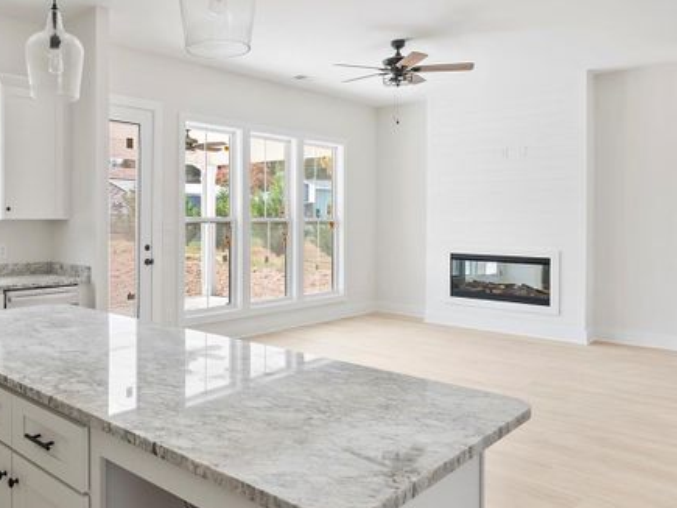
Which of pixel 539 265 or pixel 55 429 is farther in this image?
pixel 539 265

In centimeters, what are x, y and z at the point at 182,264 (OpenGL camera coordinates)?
(-152, -9, -571)

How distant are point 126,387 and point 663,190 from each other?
6506 mm

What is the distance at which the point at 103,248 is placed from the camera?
4.28 m

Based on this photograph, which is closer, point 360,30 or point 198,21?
point 198,21

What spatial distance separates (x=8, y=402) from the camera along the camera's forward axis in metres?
1.67

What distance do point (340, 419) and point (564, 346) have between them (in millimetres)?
5889

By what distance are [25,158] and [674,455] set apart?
447 cm

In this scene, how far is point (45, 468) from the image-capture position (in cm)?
156

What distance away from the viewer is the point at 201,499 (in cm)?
123

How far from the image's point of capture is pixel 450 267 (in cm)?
795

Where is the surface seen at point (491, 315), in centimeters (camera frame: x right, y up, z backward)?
(167, -68, -769)

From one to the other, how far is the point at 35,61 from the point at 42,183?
2.40 metres

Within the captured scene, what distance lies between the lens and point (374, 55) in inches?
229

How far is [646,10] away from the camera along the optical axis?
4981 mm

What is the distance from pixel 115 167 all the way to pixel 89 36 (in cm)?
129

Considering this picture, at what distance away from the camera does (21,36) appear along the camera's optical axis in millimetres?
4267

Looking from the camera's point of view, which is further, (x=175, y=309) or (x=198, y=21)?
(x=175, y=309)

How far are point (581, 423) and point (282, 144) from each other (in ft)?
13.7

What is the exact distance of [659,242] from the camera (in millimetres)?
6931

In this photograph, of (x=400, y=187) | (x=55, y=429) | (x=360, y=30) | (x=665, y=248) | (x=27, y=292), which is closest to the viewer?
(x=55, y=429)

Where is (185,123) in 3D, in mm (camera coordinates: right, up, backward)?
(-1504, 1278, -5728)

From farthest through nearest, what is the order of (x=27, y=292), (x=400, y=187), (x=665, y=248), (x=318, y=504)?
(x=400, y=187), (x=665, y=248), (x=27, y=292), (x=318, y=504)
